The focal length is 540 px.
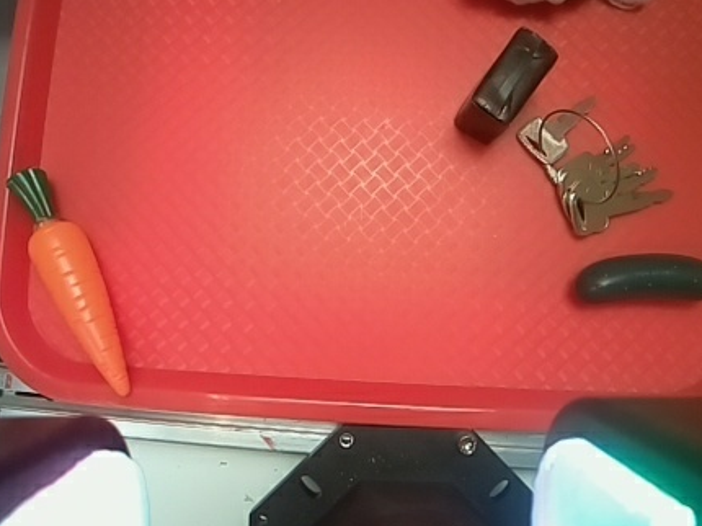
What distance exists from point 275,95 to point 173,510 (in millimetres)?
221

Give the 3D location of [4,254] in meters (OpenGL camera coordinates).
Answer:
(-0.176, 0.004, -0.259)

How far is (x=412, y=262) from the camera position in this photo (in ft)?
0.904

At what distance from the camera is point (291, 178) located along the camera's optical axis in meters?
0.277

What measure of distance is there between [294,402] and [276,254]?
0.074 meters

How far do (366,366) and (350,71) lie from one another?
0.504 ft

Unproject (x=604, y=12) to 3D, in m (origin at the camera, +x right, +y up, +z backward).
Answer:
(0.139, 0.136, -0.289)

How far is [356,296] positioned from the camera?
0.273 metres

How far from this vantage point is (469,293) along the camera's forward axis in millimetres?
275

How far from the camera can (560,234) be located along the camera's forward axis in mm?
279

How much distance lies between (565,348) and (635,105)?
13.5 centimetres

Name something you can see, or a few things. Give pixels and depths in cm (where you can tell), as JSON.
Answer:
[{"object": "red tray", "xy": [315, 103], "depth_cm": 28.1}, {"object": "key ring", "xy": [586, 172]}, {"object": "black box", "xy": [505, 82], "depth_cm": 24.6}, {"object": "blue-grey capsule", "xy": [648, 280], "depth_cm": 26.0}, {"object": "toy carrot", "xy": [74, 280], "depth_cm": 25.2}]

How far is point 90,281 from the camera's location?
0.255 m

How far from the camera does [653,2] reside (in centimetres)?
29.1

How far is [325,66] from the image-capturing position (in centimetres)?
28.3
